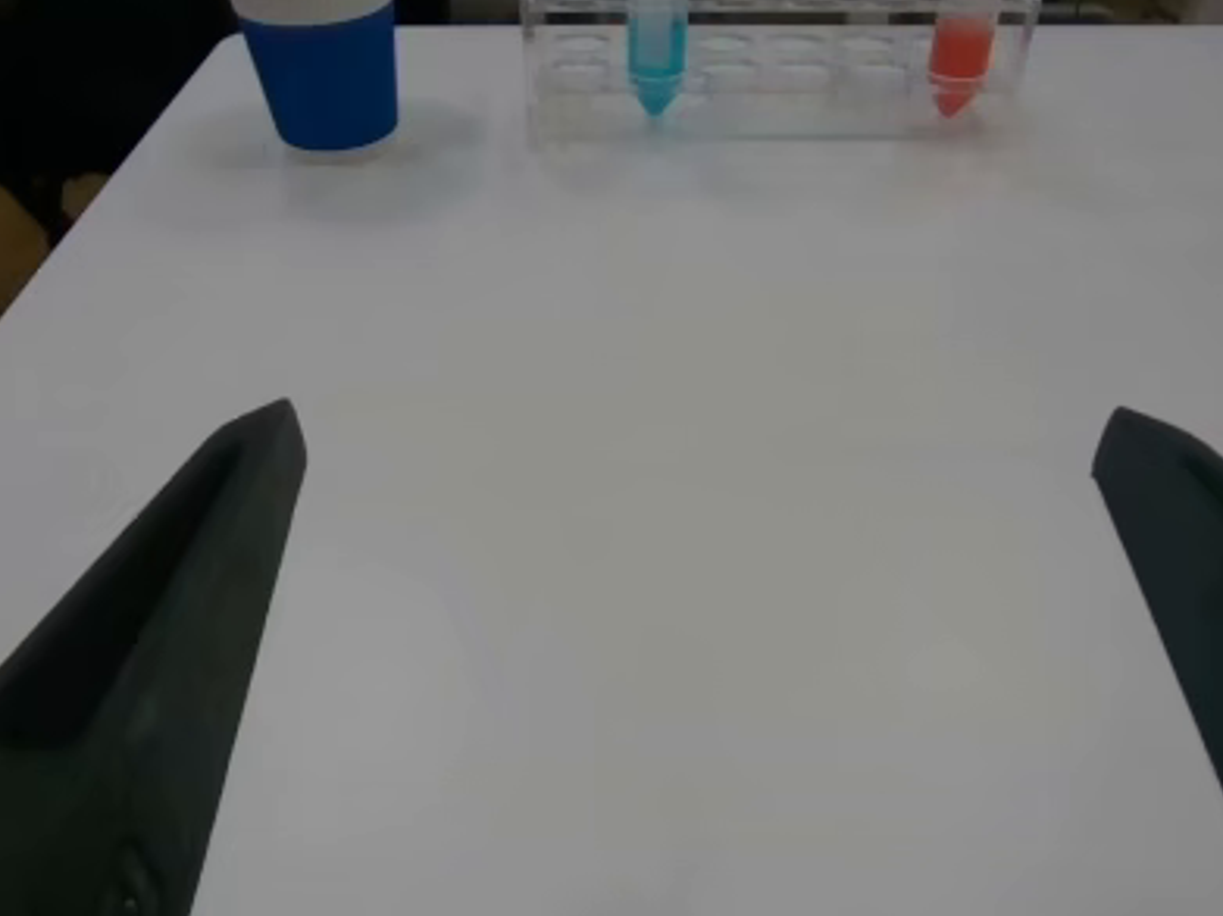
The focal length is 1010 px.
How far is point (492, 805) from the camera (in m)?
0.244
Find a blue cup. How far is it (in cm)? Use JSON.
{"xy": [320, 14], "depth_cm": 43.0}
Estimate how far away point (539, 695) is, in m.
0.267
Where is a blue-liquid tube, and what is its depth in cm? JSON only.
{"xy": [661, 54], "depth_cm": 47.5}
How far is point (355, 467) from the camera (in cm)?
33.0
